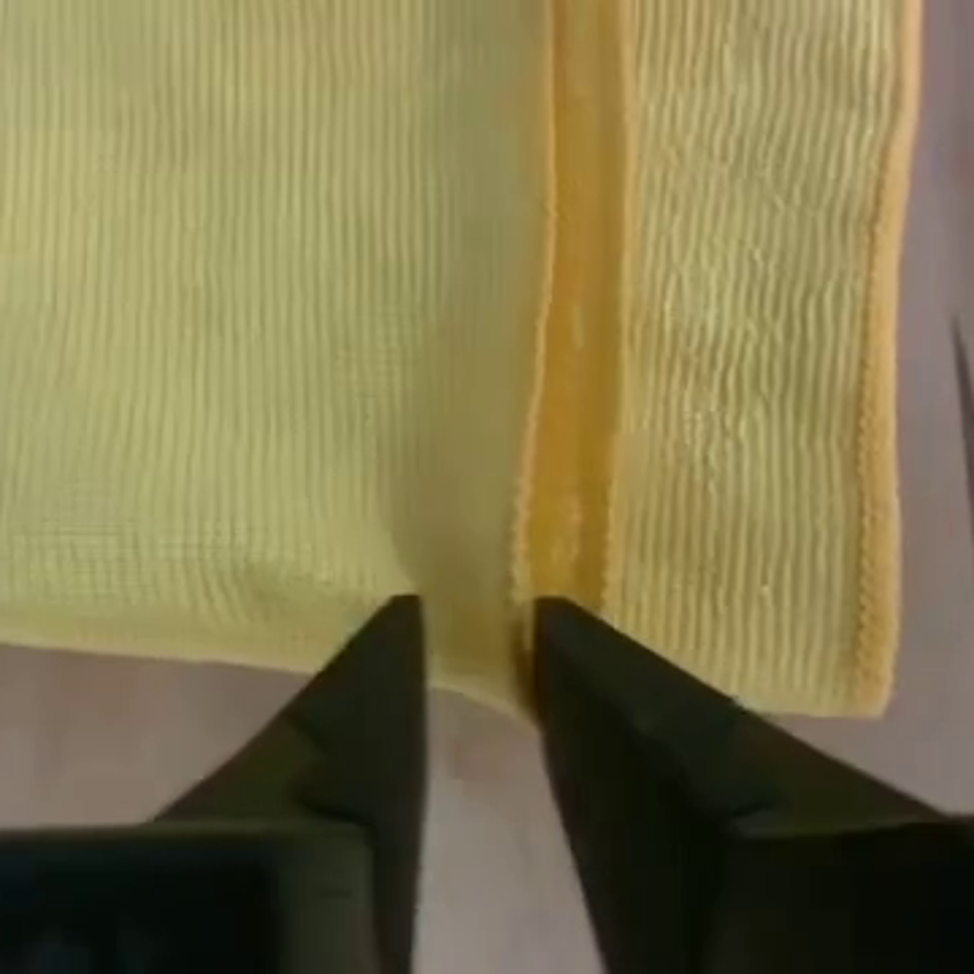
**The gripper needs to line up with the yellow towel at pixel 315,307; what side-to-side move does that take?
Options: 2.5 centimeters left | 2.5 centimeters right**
2.5 centimeters left

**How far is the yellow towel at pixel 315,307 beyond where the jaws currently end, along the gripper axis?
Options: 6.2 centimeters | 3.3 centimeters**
3.3 centimeters

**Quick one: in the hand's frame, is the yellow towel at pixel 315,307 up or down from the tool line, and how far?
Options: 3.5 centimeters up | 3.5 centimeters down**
3.5 centimeters up

